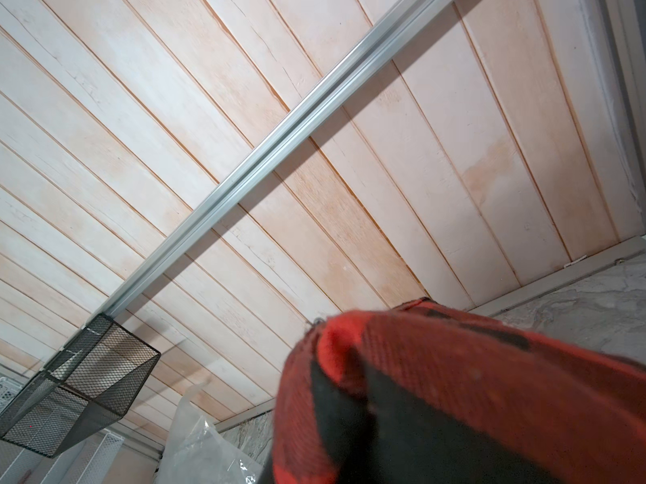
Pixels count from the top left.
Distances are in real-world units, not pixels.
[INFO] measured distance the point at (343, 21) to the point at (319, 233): 236 mm.
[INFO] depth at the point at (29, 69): 315 mm.
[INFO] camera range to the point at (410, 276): 416 mm.
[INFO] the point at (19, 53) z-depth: 306 mm.
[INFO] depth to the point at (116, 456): 728 mm.
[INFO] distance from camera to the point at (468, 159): 318 mm.
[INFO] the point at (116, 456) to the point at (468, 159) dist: 1059 mm.
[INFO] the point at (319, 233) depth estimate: 402 mm.
